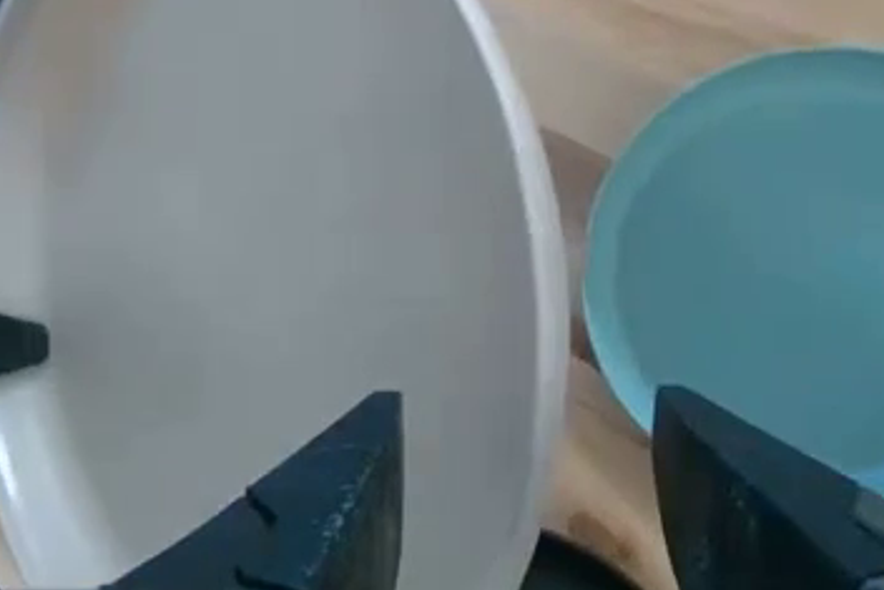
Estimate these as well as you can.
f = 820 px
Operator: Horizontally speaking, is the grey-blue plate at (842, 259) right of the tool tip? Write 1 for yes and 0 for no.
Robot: 1
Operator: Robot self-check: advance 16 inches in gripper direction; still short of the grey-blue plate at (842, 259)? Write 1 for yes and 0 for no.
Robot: 0
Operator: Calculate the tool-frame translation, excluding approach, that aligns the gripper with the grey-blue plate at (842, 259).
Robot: right 5.9 inches; down 2.1 inches
